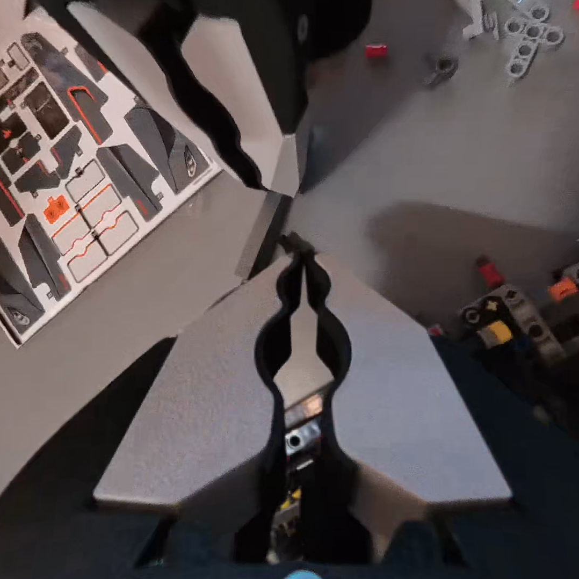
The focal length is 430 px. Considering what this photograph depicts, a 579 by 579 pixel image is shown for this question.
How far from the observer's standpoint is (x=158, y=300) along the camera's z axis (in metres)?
0.231

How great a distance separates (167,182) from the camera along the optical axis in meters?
0.230

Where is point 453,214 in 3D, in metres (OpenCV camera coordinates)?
(0.074, -0.033, 0.191)

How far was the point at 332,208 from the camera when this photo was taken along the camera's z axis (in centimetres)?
20.7

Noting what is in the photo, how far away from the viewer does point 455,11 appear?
195mm

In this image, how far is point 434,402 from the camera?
3.06 inches

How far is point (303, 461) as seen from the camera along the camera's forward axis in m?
0.178

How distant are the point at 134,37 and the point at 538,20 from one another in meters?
0.160

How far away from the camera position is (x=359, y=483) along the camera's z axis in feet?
0.220

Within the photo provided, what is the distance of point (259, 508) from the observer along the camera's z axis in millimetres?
74

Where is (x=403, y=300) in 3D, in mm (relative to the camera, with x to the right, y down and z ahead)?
(53, 6, 196)

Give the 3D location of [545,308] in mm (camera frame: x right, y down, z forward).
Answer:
(105, 8, 171)

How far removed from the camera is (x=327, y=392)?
197 mm

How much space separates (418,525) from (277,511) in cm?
13.3
